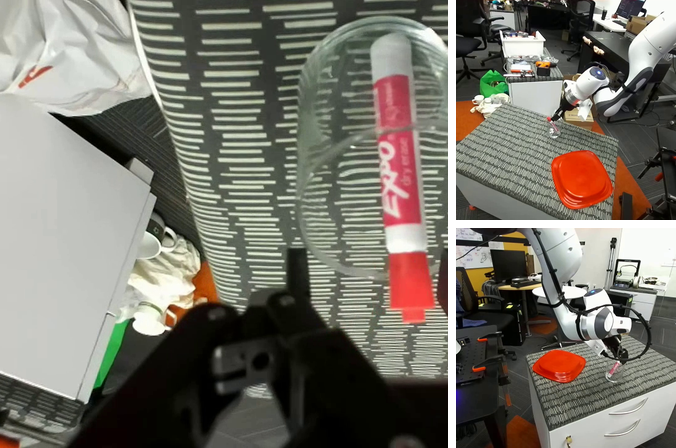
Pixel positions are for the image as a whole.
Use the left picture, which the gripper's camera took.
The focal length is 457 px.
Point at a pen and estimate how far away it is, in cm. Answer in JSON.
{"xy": [400, 168], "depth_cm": 20.1}
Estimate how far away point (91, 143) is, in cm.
85.3
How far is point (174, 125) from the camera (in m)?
0.25
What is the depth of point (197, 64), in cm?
22.1
